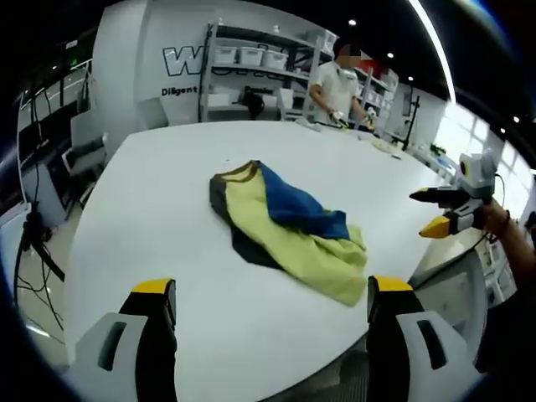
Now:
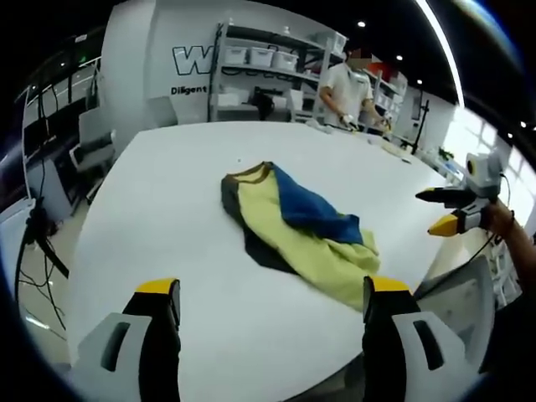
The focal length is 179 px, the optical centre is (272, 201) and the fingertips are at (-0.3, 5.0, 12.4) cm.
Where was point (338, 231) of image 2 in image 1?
[324, 227]
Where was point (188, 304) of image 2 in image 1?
[184, 306]
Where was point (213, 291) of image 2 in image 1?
[204, 290]
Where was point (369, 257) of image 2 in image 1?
[356, 252]
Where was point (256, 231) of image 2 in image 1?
[244, 229]
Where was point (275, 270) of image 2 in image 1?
[262, 267]
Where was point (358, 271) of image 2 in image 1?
[344, 266]
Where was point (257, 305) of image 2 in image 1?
[246, 301]
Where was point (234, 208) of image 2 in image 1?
[222, 207]
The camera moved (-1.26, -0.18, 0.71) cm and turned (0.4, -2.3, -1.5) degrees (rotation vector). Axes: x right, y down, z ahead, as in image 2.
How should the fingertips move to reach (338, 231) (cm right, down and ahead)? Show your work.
Match in image 1: (324, 227)
Lens distortion: small
Corrected for the turn = (324, 227) rotated by (-0.4, 2.3, 1.5) degrees = (331, 230)
Disparity in x = 331 − 338 = -7 px, too small to triangulate
Depth by eye ≈ 33.4 cm
Right of the camera ≈ 13.3 cm
Down from the camera ≈ 6.0 cm
Offset = (right, down, depth) − fingertips = (13.3, 6.0, 33.4) − (-0.3, 5.0, 12.4) = (13.6, 1.0, 21.0) cm
Would the fingertips close on that exact spot? no
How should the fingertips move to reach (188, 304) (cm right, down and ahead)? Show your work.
Match in image 1: (184, 306)
Lens distortion: too large to triangulate
Depth by eye ≈ 20.1 cm
Right of the camera ≈ -11.9 cm
Down from the camera ≈ 14.6 cm
Offset = (right, down, depth) − fingertips = (-11.9, 14.6, 20.1) − (-0.3, 5.0, 12.4) = (-11.6, 9.6, 7.7) cm
Would the fingertips close on that exact spot? no
